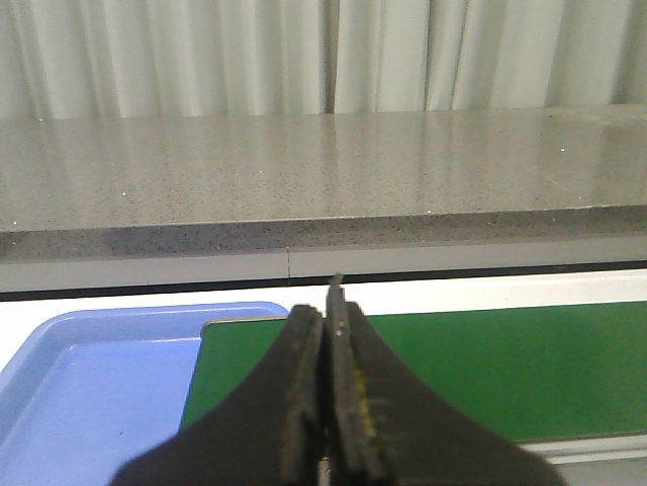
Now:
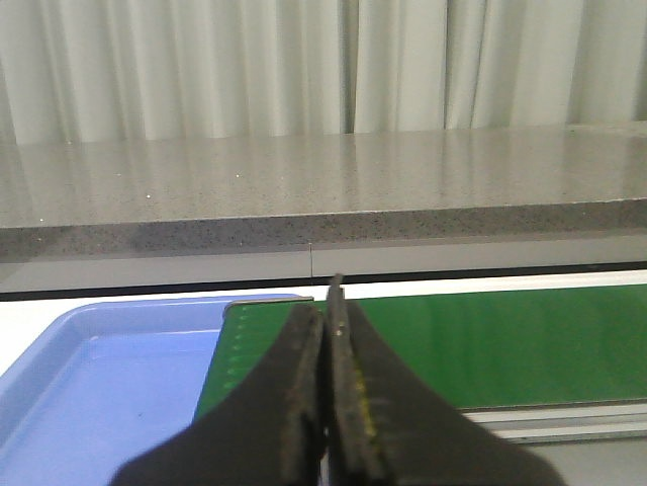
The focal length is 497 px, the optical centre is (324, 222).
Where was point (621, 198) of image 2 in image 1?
[590, 205]
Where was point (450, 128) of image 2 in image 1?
[430, 109]
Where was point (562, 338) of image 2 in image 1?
[522, 366]
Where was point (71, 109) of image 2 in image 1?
[40, 85]
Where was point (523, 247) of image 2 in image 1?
[494, 250]
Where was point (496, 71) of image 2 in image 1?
[478, 53]
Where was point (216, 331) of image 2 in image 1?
[195, 342]
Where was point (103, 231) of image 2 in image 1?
[79, 235]
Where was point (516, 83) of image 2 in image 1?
[497, 66]
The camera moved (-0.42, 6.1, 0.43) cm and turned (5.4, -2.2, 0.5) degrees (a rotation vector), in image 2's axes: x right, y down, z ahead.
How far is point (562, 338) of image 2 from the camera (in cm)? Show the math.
In image 1: (522, 366)
Lens distortion: small
With the camera's turn undone = (522, 366) rotated by (-5.4, 2.2, -0.5) degrees = (553, 419)
Shift in y = 419 − 338 = 81 px
Pixels from centre = 419 − 222 = 197 px
Depth = (focal length × move down − pixels from centre × move ahead) ÷ shift = (497 × 6.1 − 197 × 0.43) ÷ 81 = (3031.7 − 84.71) ÷ 81 = 2946.99 ÷ 81 = 36.4 cm
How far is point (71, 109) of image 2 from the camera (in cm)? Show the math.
In image 1: (40, 85)
Lens distortion: small
With the camera's turn undone = (40, 85) rotated by (-5.4, 2.2, -0.5) degrees = (69, 139)
Shift in y = 139 − 109 = 30 px
Pixels from centre = 139 − 222 = -83 px
Depth = (focal length × move down − pixels from centre × move ahead) ÷ shift = (497 × 6.1 − (-83) × 0.43) ÷ 30 = (3031.7 − (-35.69)) ÷ 30 = 3067.39 ÷ 30 = 102.2 cm
